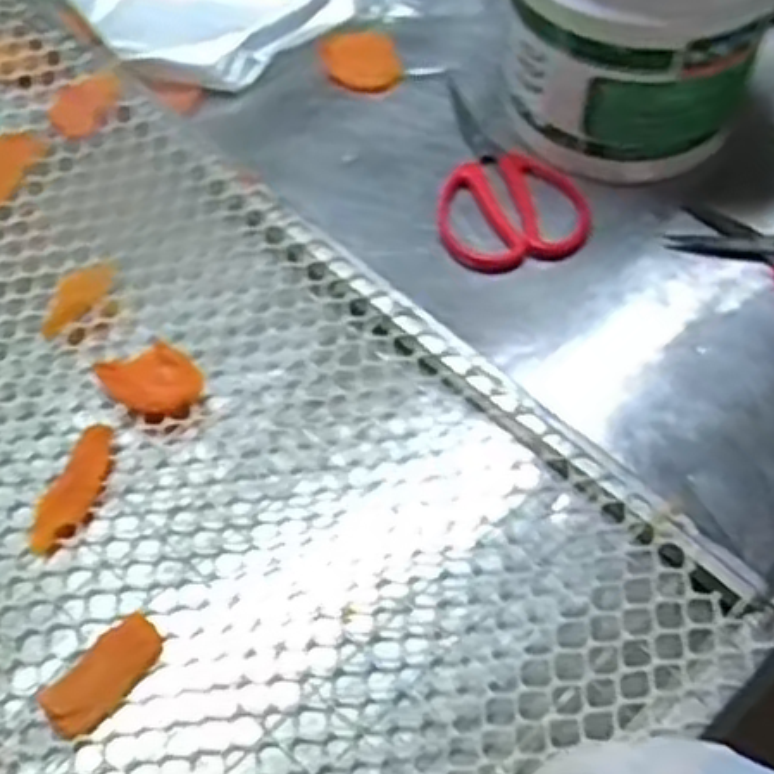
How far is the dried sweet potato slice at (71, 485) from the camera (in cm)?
62.0
